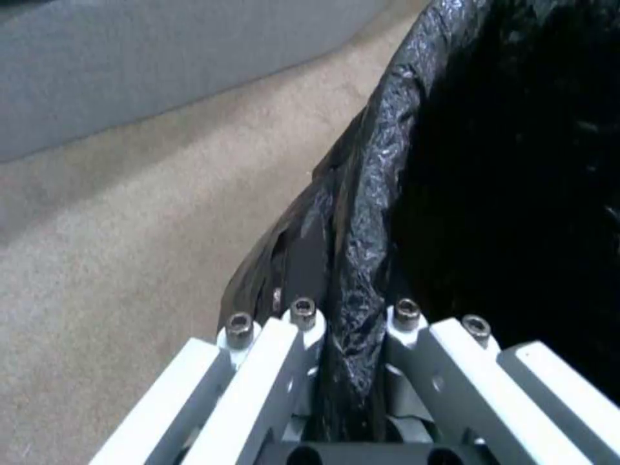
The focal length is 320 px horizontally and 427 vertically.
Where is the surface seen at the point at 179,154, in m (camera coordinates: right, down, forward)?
(-0.207, -0.095, 0.492)

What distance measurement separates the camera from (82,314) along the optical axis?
0.380 meters

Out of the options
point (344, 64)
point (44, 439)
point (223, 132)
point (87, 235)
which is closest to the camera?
point (44, 439)

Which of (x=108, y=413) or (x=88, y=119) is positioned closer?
(x=108, y=413)

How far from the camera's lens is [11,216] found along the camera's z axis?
15.90 inches

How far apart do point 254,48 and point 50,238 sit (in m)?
0.359

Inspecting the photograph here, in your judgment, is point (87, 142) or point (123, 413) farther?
point (87, 142)

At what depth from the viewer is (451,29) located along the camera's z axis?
13.5 cm

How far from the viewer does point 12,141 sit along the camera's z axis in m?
0.404

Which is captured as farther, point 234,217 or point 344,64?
point 344,64

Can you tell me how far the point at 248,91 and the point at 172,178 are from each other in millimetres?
188

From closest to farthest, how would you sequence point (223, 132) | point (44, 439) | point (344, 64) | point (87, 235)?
point (44, 439), point (87, 235), point (223, 132), point (344, 64)

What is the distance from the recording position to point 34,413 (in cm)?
33.3

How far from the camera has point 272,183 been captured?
1.701ft

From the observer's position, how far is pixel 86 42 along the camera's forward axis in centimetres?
35.8

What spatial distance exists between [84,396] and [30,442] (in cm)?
5.2

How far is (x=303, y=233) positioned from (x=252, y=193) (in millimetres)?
388

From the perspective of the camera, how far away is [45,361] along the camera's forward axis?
353 millimetres

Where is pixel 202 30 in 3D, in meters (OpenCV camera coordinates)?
(-0.151, -0.213, 0.434)

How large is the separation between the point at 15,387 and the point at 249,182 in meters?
0.336

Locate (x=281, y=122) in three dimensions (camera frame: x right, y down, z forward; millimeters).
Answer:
(-55, -153, 572)

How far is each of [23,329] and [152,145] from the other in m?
0.241

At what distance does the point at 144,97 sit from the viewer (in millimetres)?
460
